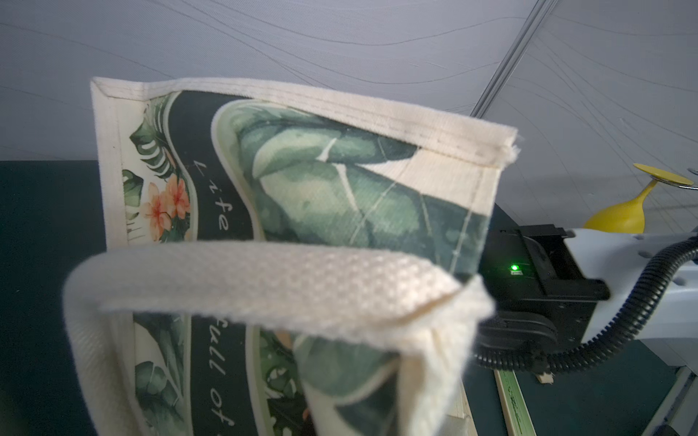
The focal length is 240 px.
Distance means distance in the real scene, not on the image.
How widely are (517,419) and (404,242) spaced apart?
458mm

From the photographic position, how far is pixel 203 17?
40.5cm

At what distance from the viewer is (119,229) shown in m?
0.167

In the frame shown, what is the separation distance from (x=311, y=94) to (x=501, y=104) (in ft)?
2.977

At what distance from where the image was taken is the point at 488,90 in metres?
0.786

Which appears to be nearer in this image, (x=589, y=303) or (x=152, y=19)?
(x=589, y=303)

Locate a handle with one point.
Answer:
(264,278)

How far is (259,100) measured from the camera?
0.094 m

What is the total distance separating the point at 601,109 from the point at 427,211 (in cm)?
82.5

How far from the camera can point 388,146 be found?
2.86 inches

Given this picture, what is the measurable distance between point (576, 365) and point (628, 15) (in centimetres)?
80.3

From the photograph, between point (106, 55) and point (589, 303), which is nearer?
point (589, 303)

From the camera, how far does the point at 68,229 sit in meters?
0.371

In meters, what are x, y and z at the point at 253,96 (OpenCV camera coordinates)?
(-0.036, -0.042, 0.096)

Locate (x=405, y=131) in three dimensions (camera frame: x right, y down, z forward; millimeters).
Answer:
(18, -22, 72)

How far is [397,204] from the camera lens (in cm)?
6.7

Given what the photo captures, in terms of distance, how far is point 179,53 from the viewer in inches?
16.61

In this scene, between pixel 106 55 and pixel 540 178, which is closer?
pixel 106 55
